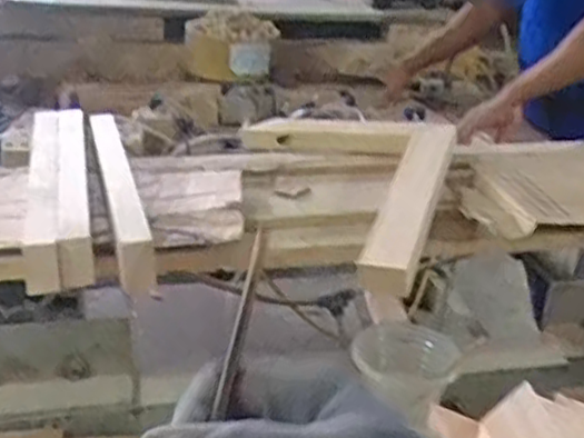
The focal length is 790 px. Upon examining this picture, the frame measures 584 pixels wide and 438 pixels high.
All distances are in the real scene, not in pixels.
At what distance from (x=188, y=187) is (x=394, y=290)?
33.0 centimetres

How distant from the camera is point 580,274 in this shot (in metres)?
1.094

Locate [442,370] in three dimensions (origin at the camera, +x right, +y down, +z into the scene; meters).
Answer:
(0.169, 0.170, 0.883)

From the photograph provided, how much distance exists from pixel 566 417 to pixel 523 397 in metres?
0.034

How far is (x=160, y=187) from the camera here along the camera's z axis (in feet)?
3.245

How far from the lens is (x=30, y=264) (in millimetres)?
719

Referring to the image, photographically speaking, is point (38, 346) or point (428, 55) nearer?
point (38, 346)

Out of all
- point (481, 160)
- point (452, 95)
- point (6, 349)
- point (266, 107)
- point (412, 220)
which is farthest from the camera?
point (452, 95)

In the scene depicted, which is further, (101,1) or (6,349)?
(101,1)

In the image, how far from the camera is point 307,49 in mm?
2177

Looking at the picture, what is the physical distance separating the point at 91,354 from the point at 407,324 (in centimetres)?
38.4

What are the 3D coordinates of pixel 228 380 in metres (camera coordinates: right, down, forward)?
(-0.022, 0.056, 0.275)

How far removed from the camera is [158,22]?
88.19 inches

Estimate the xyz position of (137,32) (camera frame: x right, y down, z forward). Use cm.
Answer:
(-44.6, -53.7, 228.2)

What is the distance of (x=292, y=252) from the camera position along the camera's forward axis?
2.769 ft

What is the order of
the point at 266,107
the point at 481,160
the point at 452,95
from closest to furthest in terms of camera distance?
the point at 481,160 < the point at 266,107 < the point at 452,95

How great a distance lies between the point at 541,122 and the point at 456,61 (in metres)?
0.692

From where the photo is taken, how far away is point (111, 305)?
96.3 cm

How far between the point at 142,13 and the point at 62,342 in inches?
58.86

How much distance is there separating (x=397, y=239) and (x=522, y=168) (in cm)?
31.7

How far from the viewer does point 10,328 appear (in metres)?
0.940

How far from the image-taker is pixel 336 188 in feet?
3.367

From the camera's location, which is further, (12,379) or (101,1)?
(101,1)
